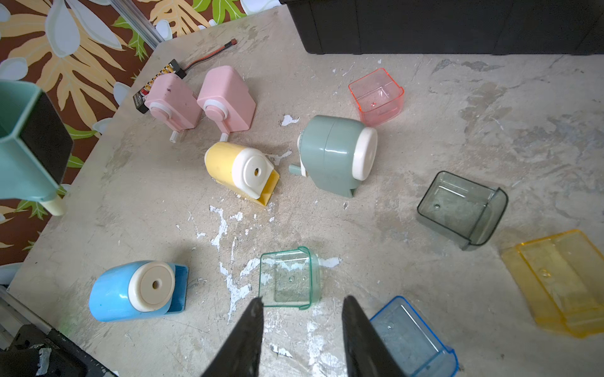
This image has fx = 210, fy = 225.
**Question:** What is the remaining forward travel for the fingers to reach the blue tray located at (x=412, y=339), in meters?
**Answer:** Around 0.052 meters to go.

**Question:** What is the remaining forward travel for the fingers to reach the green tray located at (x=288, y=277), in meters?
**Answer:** Around 0.116 meters to go.

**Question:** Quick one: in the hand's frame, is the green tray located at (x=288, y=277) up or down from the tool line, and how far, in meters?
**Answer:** The gripper should go 0.112 meters down.

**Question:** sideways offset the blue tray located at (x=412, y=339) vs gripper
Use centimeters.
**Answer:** 9.9 centimeters right.

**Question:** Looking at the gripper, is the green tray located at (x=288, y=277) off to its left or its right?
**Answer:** Hmm, left.

